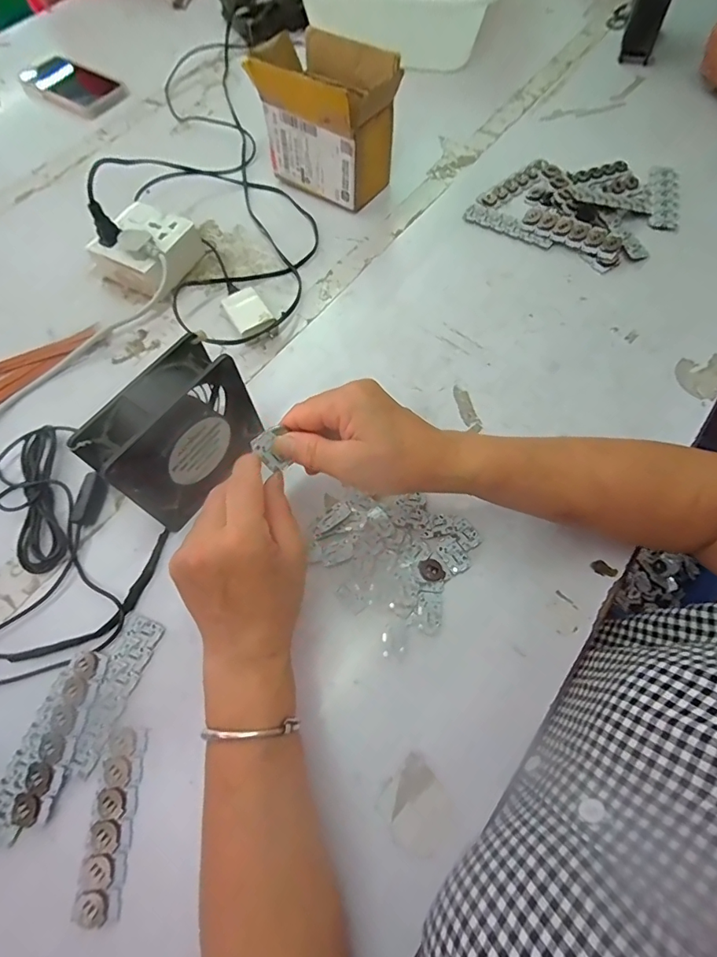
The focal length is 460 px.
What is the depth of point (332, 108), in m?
0.485
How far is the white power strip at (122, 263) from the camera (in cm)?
51.7
